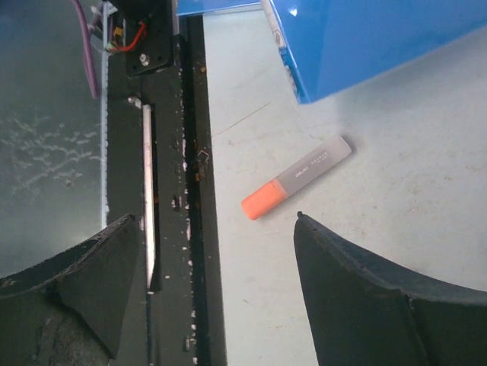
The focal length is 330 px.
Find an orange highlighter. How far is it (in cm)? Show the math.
Location: (332, 152)
Edges: (245, 213), (345, 142)
Span in pixels = √((345 - 245)² + (213 - 142)²) = 123 px
True span ≈ 11.8 cm
Depth = focal length · true span / span in pixels = 330 · 11.8 / 123 = 31.7 cm
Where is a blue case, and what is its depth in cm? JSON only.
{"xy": [345, 40], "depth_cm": 23.7}
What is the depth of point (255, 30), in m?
0.38
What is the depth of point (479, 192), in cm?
26.8
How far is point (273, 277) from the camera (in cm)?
32.6
